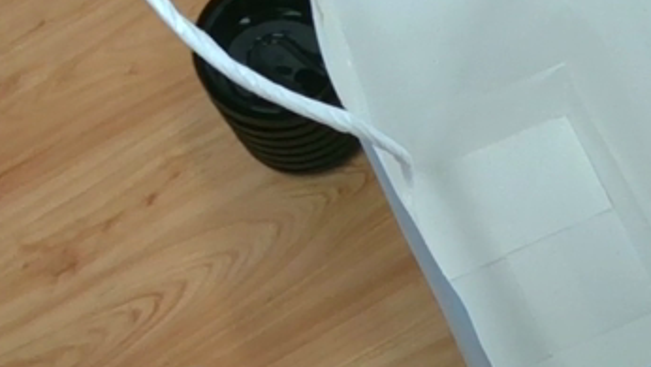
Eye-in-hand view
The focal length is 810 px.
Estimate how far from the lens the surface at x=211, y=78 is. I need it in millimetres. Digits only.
455
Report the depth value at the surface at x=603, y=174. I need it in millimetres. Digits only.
466
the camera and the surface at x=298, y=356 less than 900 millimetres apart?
Yes
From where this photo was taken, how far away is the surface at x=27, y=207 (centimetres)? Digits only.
57.1
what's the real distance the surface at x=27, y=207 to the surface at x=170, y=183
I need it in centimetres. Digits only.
9.9
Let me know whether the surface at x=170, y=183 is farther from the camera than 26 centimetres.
Yes
